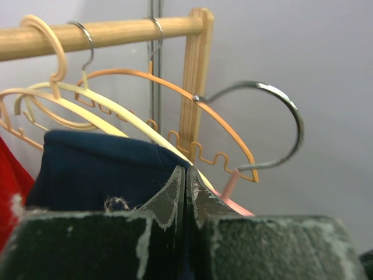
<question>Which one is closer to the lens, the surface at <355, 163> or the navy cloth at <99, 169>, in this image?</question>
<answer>Comparing the surface at <355, 163> with the navy cloth at <99, 169>, the nearer to the camera is the navy cloth at <99, 169>.</answer>
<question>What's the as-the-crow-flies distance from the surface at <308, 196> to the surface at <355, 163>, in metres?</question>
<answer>The surface at <308, 196> and the surface at <355, 163> are 0.150 m apart.</answer>
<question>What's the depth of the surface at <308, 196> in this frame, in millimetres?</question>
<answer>In this image, the depth of the surface at <308, 196> is roughly 598 mm.</answer>
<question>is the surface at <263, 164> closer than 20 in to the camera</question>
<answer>Nope</answer>
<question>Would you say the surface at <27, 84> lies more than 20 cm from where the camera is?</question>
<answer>Yep</answer>
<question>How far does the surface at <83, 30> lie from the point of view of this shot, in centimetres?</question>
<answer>The surface at <83, 30> sits 24.6 cm from the camera.</answer>
